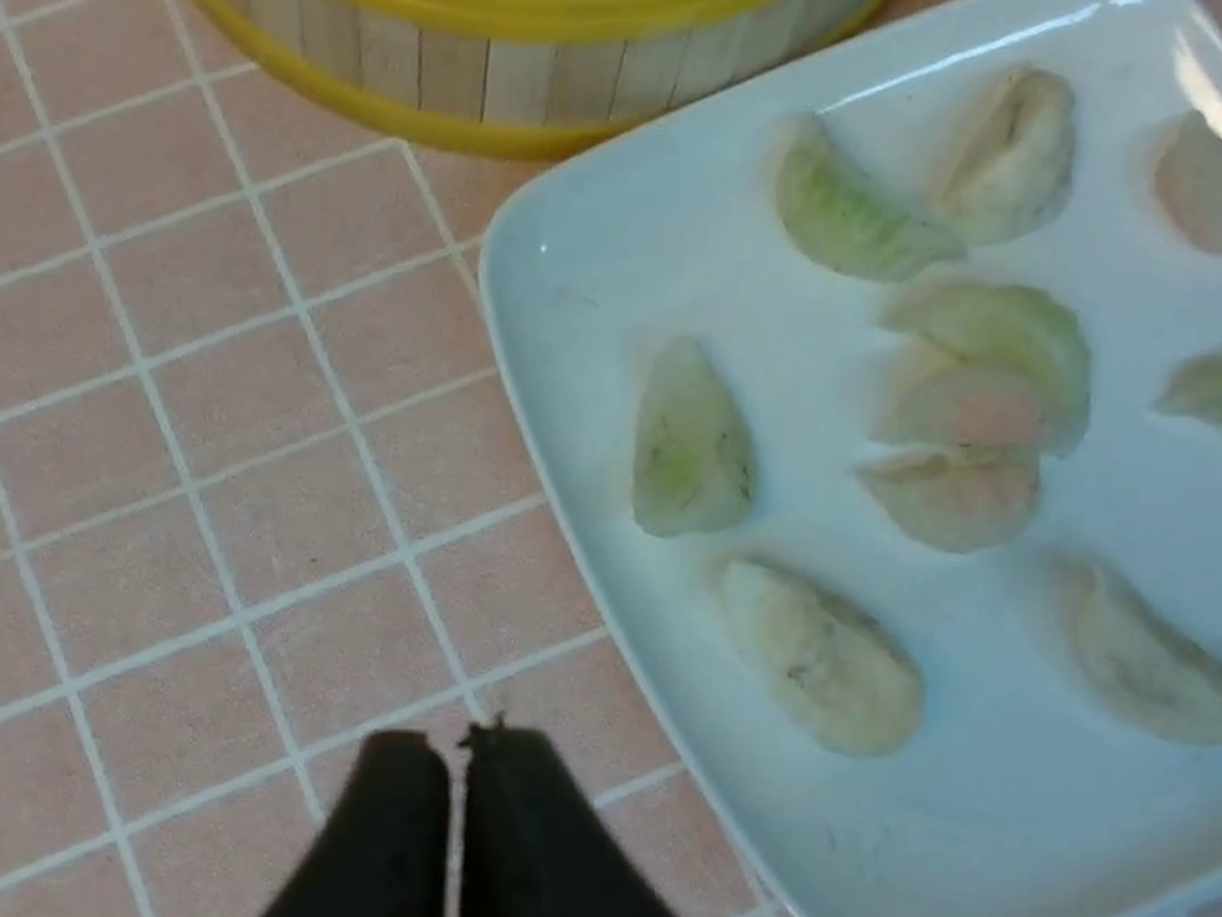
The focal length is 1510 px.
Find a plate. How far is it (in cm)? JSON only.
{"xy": [1018, 833], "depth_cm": 37.7}
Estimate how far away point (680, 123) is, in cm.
42.4
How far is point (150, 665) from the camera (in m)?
0.397
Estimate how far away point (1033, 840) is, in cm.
37.7
